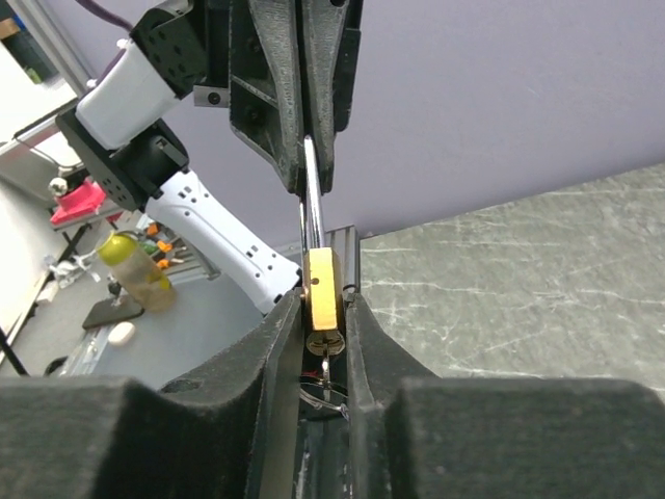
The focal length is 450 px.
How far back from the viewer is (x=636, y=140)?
73.1cm

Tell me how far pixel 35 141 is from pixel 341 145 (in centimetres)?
59.0

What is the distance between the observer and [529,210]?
74.1 centimetres

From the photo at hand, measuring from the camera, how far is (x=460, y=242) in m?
0.74

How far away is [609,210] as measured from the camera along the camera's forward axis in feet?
2.22

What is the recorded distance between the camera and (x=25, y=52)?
3.09 m

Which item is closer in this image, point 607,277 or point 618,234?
point 607,277

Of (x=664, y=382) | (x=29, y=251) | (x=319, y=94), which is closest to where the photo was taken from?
(x=319, y=94)

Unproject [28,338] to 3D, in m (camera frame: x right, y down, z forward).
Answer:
(-1.686, 0.493, 2.519)

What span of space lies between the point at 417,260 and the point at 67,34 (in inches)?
24.85

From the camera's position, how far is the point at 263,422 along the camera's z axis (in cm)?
6.8

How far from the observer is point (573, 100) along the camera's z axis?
2.273 ft

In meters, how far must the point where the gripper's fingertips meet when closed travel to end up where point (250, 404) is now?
0.09

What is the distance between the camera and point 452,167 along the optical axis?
30.48 inches

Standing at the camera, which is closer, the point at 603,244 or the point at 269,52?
the point at 269,52

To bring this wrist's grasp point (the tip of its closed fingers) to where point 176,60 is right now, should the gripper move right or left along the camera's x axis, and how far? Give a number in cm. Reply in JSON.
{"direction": "left", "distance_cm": 11.1}

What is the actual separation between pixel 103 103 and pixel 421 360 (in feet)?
1.56

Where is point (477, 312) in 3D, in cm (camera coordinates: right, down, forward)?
(20.3, 8.8, 62.5)

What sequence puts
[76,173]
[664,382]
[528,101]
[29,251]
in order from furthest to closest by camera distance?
1. [29,251]
2. [76,173]
3. [528,101]
4. [664,382]

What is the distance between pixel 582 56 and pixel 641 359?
43.8 centimetres

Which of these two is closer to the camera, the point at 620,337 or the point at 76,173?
the point at 620,337

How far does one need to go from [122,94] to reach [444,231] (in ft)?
1.78

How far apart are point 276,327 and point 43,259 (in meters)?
3.44

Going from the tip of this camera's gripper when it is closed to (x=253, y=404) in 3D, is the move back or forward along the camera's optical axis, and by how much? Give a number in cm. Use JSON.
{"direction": "back", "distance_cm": 8.6}

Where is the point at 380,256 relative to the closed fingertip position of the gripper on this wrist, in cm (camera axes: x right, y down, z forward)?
(8.7, -0.6, 63.9)

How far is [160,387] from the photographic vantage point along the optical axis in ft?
2.42

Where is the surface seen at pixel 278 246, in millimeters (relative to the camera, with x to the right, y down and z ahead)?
(-107, -5, 910)
